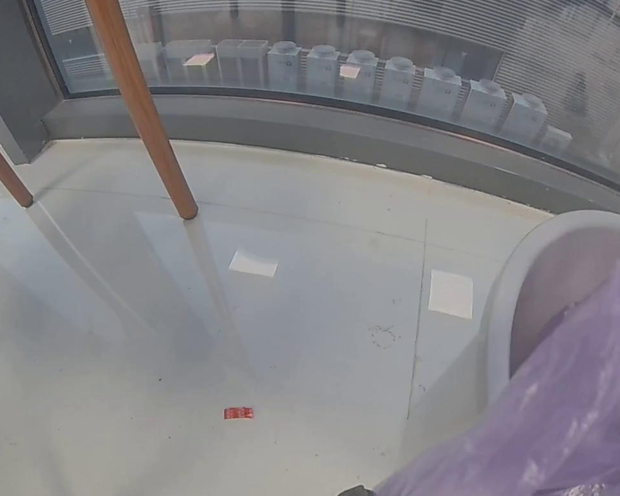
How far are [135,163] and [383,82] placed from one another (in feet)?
1.375

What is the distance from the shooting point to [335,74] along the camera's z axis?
0.516 m

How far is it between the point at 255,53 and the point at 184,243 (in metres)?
0.325

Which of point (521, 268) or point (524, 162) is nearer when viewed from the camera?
point (521, 268)

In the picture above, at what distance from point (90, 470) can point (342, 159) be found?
20.77 inches

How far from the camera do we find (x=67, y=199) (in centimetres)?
50.6

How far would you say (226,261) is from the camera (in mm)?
415

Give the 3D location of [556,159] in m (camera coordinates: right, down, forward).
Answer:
(0.412, -0.174, 0.483)

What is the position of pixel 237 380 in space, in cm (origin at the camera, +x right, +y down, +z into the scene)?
(-7.8, 13.3, 32.4)

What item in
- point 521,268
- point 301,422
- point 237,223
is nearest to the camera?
point 521,268

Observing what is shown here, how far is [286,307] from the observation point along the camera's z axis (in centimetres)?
37.3

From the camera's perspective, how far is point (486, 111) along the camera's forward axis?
0.482 metres

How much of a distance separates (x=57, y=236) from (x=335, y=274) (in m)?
0.423

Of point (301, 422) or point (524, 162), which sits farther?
point (524, 162)

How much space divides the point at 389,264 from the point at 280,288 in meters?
0.137

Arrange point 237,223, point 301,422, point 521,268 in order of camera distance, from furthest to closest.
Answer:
point 237,223 → point 301,422 → point 521,268

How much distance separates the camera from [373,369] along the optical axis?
0.326 meters

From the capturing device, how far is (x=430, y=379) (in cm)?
31.7

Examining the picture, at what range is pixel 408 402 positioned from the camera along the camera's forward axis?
30.2 cm

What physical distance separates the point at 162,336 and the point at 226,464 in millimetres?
159

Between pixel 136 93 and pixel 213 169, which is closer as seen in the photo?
pixel 136 93

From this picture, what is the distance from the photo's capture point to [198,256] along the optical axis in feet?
1.383

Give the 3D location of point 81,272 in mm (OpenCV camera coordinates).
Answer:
(-310, 19, 416)
